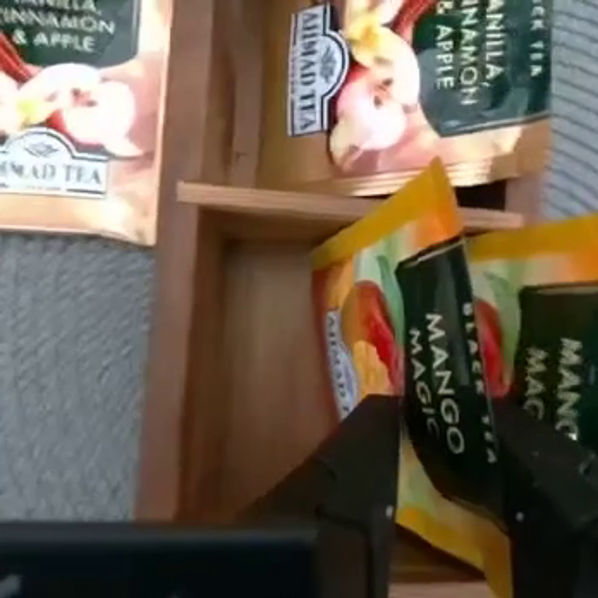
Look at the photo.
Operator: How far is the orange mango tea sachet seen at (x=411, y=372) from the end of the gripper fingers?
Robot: 0.6 inches away.
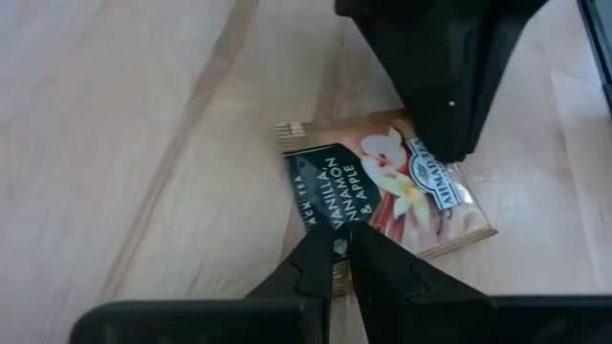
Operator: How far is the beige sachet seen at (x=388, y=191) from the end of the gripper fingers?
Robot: 0.9 inches away.
